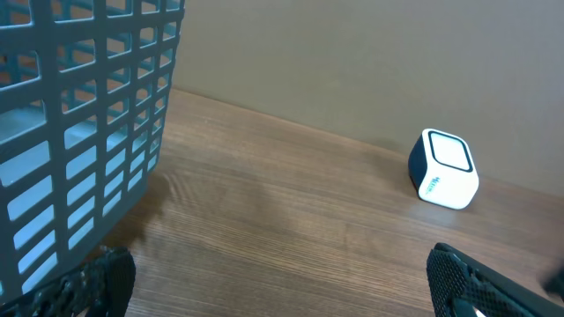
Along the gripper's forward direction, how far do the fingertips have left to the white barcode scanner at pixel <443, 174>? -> approximately 32.8 cm
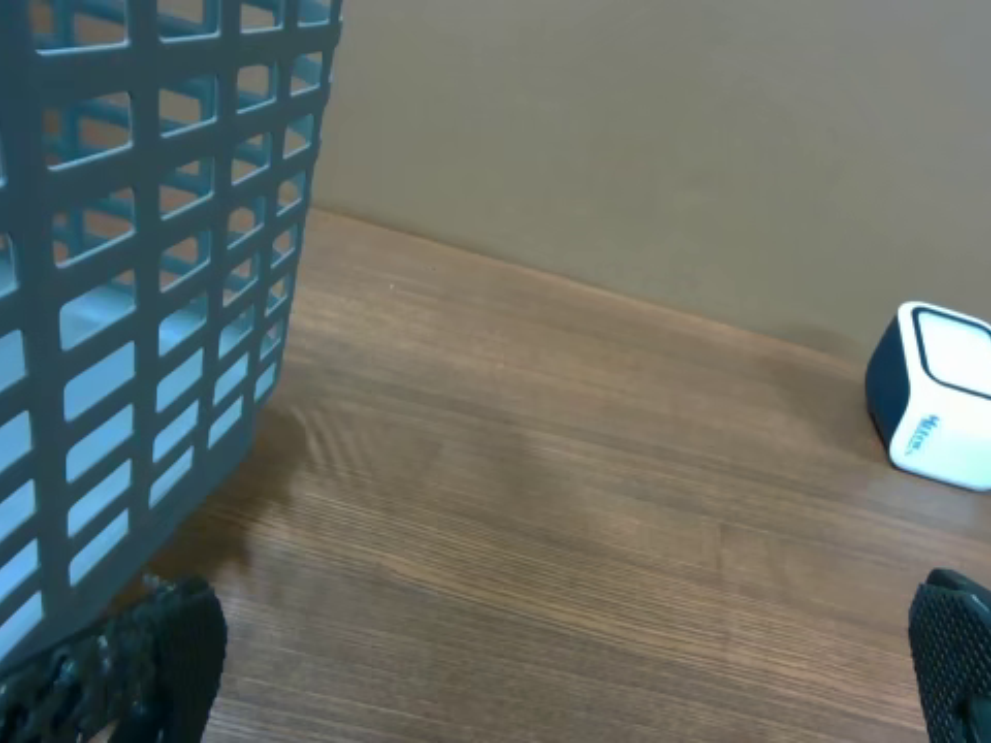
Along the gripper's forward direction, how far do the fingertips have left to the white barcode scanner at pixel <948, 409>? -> approximately 32.8 cm
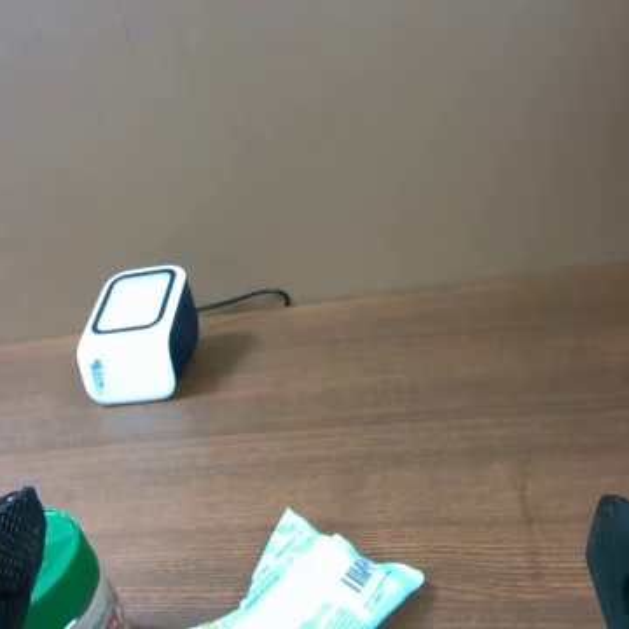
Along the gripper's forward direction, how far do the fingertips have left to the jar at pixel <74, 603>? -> approximately 8.8 cm
